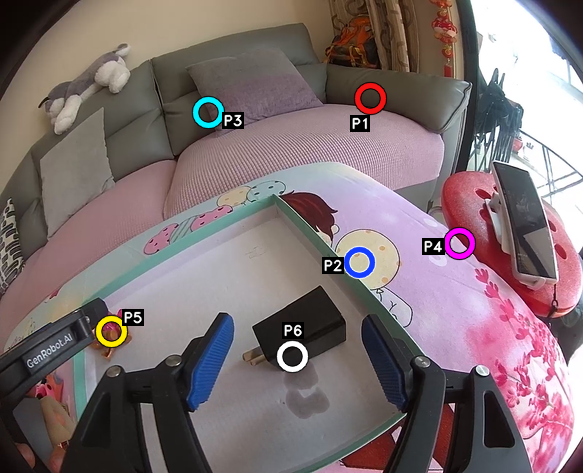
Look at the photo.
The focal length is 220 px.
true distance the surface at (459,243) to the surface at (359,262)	12.1 cm
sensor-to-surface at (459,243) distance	19.5 cm
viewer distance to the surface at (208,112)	62.6 cm
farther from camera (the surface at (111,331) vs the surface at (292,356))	the surface at (111,331)
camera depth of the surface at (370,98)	65.4 cm
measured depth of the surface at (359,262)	19.4 cm
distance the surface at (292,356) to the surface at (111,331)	18.2 cm
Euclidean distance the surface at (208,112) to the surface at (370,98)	59.3 cm
